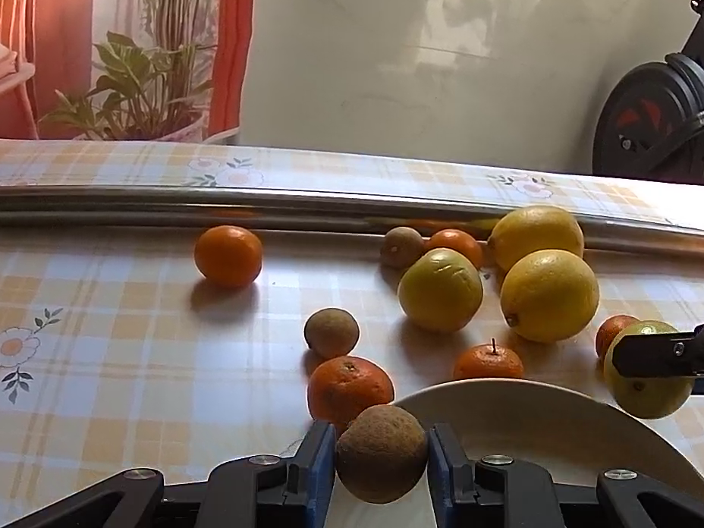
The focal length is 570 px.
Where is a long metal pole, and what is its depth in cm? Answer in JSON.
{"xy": [237, 203], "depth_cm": 36.3}
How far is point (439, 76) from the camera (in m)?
1.438
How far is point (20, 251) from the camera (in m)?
0.318
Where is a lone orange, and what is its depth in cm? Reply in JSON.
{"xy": [227, 256], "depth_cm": 31.3}
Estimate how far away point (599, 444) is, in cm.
25.9
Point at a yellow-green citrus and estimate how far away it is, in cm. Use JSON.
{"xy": [440, 289], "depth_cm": 30.5}
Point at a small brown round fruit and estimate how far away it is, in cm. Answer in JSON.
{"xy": [379, 460], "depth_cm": 13.6}
